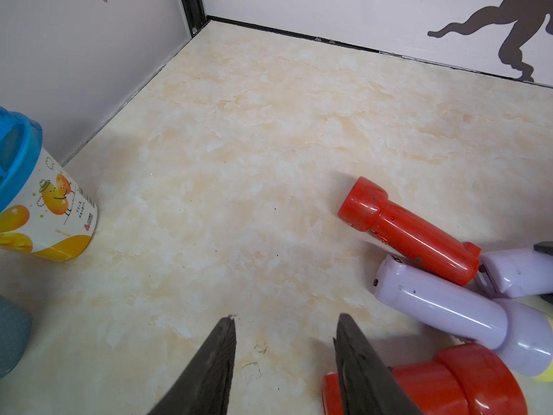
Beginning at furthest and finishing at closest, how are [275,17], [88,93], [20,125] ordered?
[275,17] > [88,93] > [20,125]

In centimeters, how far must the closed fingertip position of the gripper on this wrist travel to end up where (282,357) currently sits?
11.1

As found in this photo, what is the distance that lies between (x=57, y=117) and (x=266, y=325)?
0.38m

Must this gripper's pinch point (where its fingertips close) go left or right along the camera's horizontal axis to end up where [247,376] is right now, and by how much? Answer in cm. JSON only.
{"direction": "left", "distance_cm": 2.4}

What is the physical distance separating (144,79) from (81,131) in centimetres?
14.4

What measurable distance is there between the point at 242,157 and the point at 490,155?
1.023 ft

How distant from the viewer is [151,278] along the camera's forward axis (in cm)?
21.8

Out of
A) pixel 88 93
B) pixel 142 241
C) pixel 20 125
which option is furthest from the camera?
pixel 88 93

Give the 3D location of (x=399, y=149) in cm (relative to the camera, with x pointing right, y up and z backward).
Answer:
(15.7, 7.0, -29.1)

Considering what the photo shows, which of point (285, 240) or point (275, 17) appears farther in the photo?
point (275, 17)

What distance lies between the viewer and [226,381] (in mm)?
86

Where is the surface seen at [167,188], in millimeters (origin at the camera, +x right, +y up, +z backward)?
(-123, 21, -266)

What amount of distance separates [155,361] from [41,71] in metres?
0.35

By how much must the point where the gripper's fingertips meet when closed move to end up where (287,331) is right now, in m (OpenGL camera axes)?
(0.007, -0.049, -0.099)

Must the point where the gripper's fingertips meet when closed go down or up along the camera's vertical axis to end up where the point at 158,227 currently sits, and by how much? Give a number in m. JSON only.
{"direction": "up", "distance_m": 0.029}

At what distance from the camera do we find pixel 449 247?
0.642 ft

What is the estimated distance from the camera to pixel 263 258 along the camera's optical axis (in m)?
0.23

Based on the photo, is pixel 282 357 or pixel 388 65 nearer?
pixel 282 357

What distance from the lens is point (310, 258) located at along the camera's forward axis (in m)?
0.23

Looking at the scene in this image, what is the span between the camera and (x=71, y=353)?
0.627ft

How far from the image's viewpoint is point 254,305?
0.21m

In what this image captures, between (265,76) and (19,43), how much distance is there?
11.68 inches

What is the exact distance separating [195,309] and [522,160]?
1.336 ft

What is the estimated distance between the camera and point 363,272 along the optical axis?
0.717 feet

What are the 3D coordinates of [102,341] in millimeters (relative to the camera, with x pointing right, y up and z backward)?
(-141, -102, -195)

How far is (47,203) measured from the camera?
18.5cm
